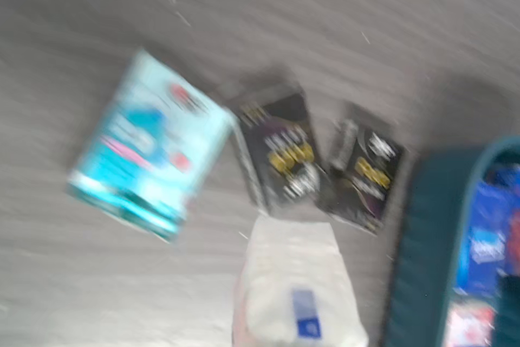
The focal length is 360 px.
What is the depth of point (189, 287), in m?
0.225
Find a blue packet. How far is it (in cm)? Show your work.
Location: (156, 144)
Edge pixels: (116, 217), (189, 84)
Span in the image = √((189 - 116)² + (217 - 84)²) = 152 px
Actual span ≈ 7.2 cm
Depth = focal length × actual span / span in the image = 360 × 7.2 / 152 = 17.1 cm
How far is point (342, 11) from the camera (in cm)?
25.3
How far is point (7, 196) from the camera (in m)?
0.179
